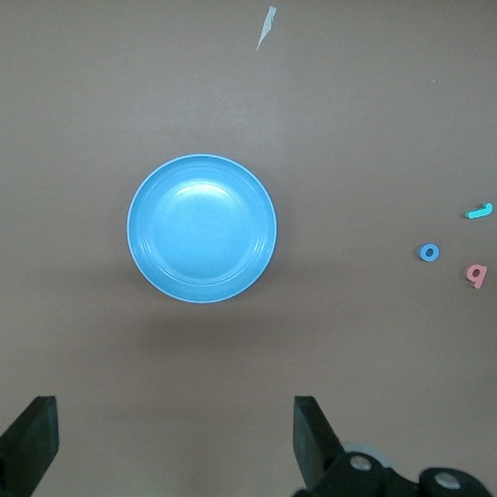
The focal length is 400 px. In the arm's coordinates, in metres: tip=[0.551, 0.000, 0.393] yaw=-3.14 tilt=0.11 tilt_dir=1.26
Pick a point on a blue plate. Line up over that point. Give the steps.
Blue plate: at (202, 222)
Where the gripper would land: (204, 242)
Gap right in the picture: about -0.002 m
Gap up in the picture: about 0.028 m
Picture right, in the arm's axes = (cos(yaw), sin(yaw)) = (cos(-3.14), sin(-3.14)) = (-1.000, -0.002)
Picture up, in the arm's axes = (-sin(yaw), cos(yaw)) = (0.002, -1.000)
Move = gap right * picture right + gap up * picture up = -0.002 * (-1.000, -0.002) + 0.028 * (0.002, -1.000) = (0.002, -0.028) m
Goal = tip + move = (0.551, 0.000) + (0.002, -0.028) = (0.553, -0.028) m
Length of the move = sqrt(0.002^2 + (-0.028)^2) = 0.028 m
Lined up to begin with (within 0.02 m)? 0.028 >= 0.02, so no
